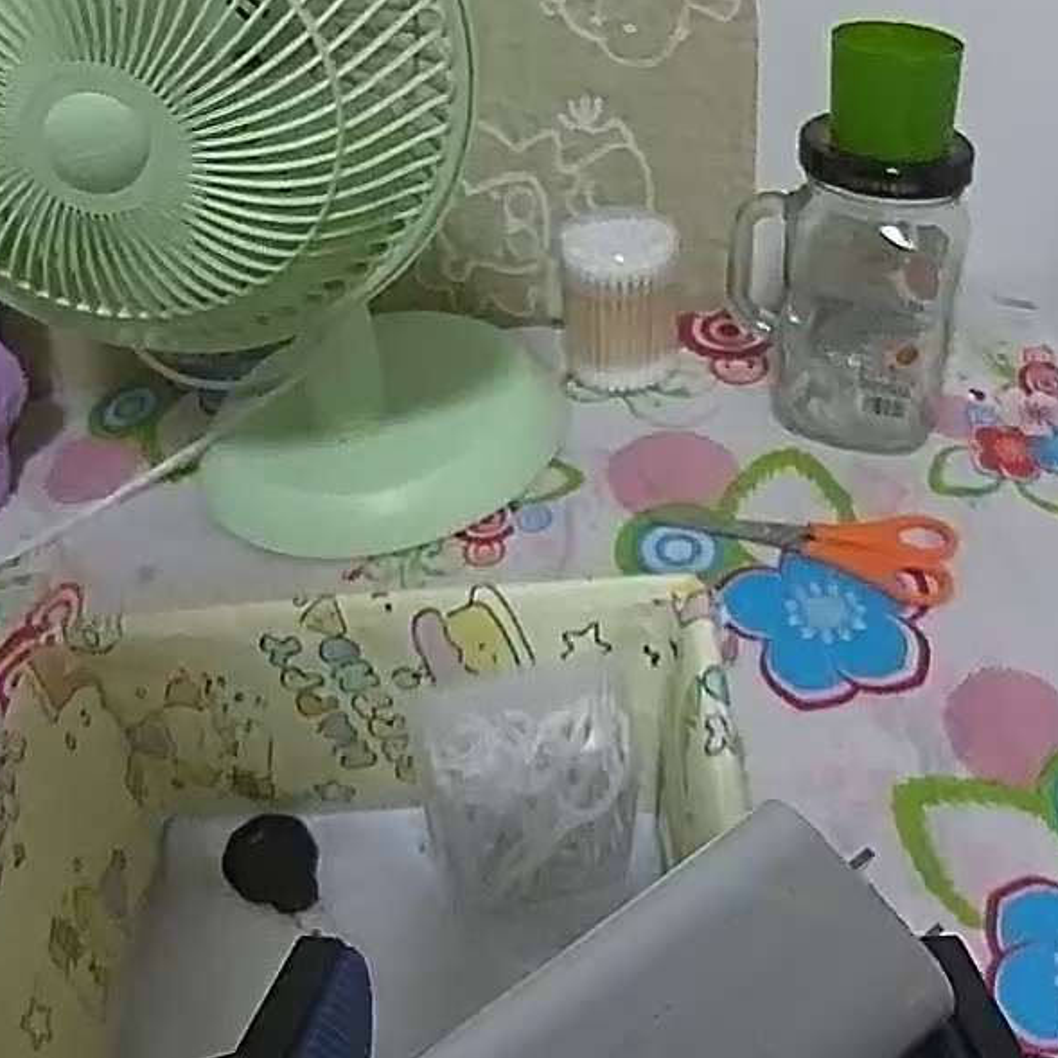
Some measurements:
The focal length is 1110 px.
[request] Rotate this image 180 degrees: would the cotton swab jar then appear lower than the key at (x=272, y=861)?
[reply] yes
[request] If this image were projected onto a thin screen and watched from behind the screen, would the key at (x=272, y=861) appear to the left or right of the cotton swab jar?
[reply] right
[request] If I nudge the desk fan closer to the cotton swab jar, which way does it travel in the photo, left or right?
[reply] right
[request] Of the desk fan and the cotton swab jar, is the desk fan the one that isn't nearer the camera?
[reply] no
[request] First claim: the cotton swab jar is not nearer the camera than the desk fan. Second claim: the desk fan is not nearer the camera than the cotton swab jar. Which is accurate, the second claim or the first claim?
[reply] the first claim
